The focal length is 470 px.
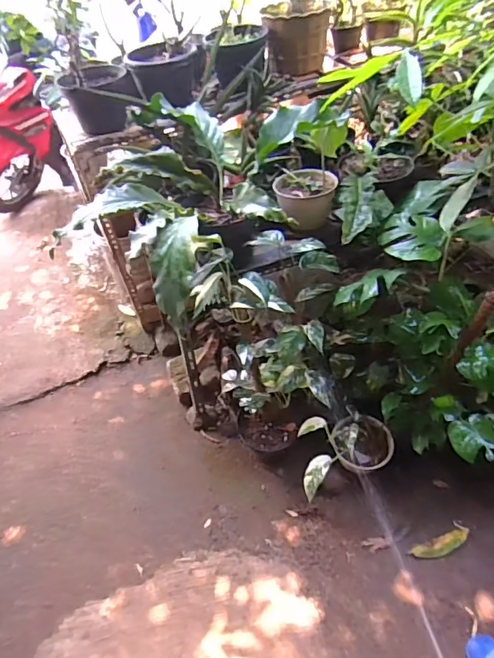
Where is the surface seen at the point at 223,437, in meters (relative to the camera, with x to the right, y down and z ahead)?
(-0.089, 0.410, 1.784)

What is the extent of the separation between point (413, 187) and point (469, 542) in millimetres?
1132

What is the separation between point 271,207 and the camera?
109.6cm

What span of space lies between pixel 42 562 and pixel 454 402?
140.2 cm

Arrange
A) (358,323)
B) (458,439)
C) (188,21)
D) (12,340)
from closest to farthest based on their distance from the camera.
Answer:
(458,439)
(358,323)
(188,21)
(12,340)

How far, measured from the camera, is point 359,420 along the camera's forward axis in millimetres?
1591

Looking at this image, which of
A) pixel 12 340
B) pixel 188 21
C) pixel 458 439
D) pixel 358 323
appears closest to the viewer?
pixel 458 439

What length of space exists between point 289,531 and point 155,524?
45.1 centimetres

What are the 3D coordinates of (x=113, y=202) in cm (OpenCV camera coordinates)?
(-36.3, -34.6, 128.7)

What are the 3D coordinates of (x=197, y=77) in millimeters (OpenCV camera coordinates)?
(-173, -886, 1659)

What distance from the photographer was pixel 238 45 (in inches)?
64.61

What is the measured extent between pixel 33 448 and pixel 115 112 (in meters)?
1.30

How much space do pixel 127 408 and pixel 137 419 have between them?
77mm

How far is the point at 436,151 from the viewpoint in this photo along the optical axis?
163.1 cm

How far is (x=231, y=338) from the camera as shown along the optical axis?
2065mm

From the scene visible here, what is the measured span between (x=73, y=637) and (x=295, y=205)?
146.7 centimetres

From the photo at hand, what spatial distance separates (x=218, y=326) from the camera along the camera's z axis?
2.09 metres

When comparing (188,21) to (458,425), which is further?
(188,21)

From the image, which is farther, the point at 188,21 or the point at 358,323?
the point at 188,21

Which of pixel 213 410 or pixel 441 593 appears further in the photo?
pixel 213 410

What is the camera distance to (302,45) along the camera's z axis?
167.6 cm

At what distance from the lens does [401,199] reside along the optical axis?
151.8cm

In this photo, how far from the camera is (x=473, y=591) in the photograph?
138.1 centimetres
